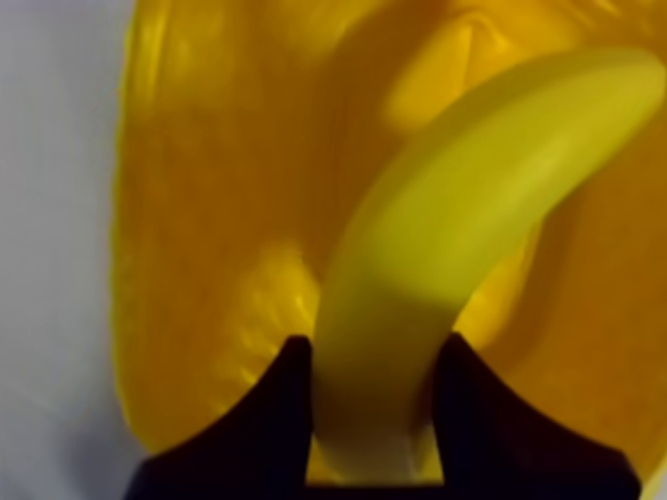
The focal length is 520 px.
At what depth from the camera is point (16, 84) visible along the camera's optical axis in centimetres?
28.7

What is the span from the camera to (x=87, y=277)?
1.027 feet

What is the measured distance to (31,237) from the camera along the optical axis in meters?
0.32

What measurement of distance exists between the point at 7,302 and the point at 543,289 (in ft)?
1.16

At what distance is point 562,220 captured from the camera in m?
0.20

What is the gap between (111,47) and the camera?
0.868ft

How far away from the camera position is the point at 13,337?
13.07 inches

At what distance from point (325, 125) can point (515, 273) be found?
0.10 metres

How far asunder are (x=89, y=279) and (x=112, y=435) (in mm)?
118

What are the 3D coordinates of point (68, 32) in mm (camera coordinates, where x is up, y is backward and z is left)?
(134, -268, 166)

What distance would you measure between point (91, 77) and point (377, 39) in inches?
6.99

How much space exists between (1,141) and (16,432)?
0.820 ft

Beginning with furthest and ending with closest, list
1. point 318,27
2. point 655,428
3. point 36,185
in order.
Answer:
point 36,185, point 318,27, point 655,428

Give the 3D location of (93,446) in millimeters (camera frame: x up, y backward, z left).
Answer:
(-149, -344, 186)

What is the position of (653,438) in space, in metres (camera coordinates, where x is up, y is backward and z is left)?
(-0.060, -0.131, -0.100)

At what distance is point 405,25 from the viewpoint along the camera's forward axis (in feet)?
0.68

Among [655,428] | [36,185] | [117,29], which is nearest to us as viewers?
[655,428]

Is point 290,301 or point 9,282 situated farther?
point 9,282

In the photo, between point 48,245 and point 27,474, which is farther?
point 27,474

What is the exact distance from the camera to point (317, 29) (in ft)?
0.67

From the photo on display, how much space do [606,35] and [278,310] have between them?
18.3 centimetres

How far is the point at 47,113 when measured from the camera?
0.29 meters

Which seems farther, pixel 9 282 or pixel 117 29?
pixel 9 282
